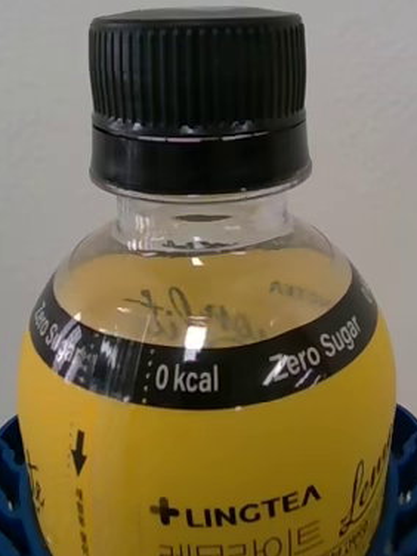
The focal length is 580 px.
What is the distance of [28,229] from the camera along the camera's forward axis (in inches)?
8.60

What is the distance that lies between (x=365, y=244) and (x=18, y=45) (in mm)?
139

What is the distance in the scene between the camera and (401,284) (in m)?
0.207

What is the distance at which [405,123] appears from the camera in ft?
0.594

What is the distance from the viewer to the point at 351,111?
0.183 m

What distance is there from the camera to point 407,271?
20.4 cm

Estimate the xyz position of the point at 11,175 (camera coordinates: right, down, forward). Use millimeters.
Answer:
(-73, -38, 211)

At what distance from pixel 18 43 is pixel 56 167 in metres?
0.045

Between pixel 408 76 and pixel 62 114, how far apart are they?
116mm

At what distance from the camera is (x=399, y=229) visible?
0.649 feet

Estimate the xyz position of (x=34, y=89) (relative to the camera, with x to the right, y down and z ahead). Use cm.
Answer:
(-6.1, -6.6, 19.8)

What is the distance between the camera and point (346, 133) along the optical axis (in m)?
0.186

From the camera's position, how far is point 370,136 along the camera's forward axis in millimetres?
185

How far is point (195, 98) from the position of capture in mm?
78

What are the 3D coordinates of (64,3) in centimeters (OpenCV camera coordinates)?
(-4.8, -9.2, 18.6)

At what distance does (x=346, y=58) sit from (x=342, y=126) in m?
0.022
